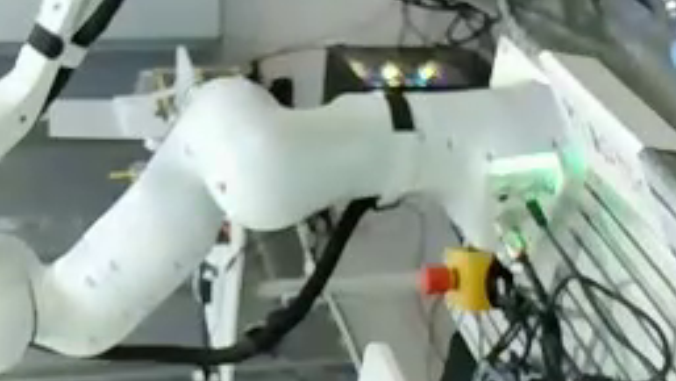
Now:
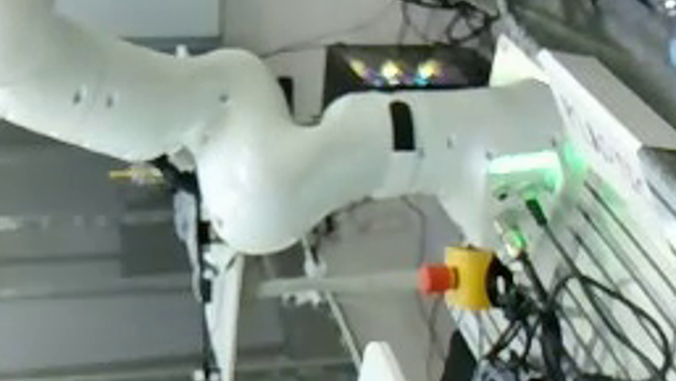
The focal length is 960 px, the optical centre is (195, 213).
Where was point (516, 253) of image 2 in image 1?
[517, 254]
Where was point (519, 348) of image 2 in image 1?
[519, 349]
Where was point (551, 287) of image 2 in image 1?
[551, 288]
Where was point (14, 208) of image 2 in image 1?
[13, 209]
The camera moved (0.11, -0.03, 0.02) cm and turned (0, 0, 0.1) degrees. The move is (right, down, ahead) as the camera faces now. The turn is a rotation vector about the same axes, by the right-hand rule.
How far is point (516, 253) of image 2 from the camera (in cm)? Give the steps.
Same point in image 1: (517, 254)
Lens distortion: too large to triangulate
Depth ≈ 104.7 cm
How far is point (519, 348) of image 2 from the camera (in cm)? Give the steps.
Same point in image 1: (519, 349)
Lens distortion: too large to triangulate
Depth ≈ 105.7 cm
